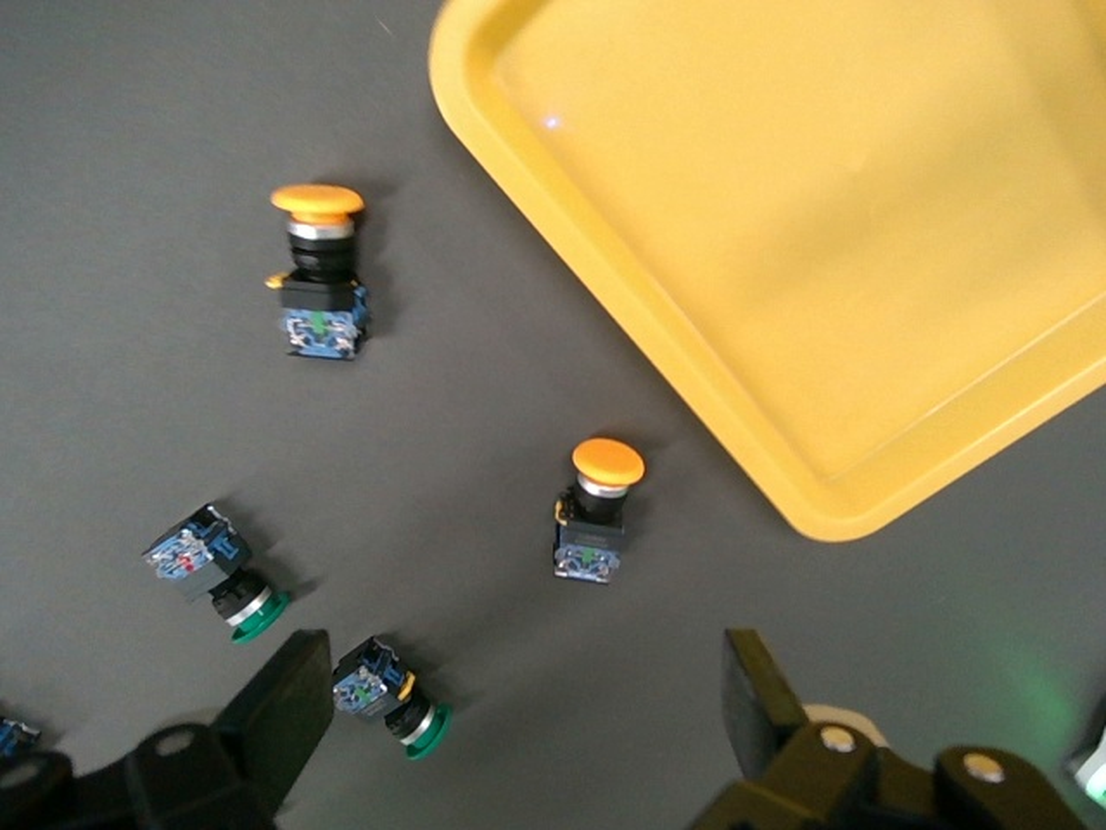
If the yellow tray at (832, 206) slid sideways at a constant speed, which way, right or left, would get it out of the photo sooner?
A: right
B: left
A: right
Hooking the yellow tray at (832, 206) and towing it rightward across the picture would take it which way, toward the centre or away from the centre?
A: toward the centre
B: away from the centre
B: away from the centre
